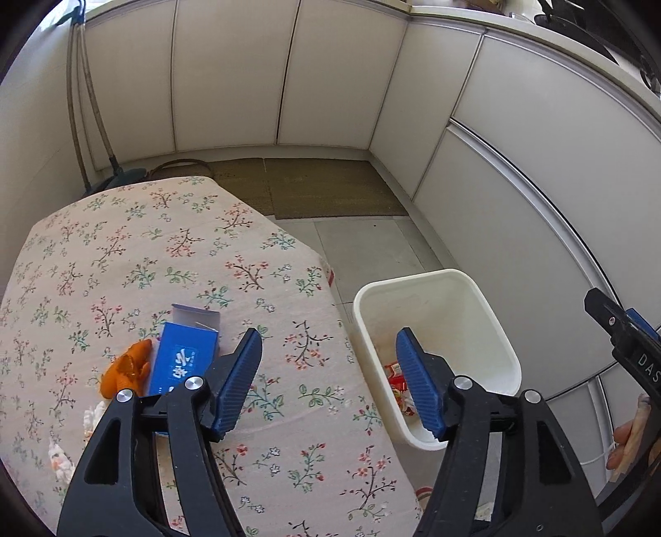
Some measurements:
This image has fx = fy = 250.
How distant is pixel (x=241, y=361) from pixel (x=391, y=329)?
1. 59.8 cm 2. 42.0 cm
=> 2. 42.0 cm
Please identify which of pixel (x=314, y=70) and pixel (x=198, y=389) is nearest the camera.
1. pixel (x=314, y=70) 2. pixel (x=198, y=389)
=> 2. pixel (x=198, y=389)
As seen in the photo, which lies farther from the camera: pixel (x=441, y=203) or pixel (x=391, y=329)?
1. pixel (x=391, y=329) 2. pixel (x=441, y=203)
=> 2. pixel (x=441, y=203)
